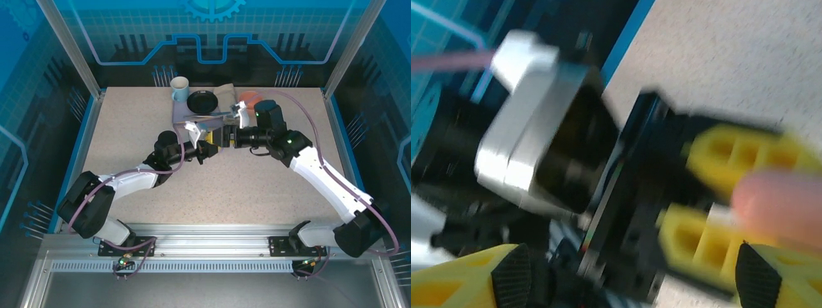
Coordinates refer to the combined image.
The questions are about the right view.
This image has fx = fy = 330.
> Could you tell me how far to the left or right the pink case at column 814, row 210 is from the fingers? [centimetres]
5.2 right
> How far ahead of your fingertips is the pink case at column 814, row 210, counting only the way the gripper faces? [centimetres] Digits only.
0.6
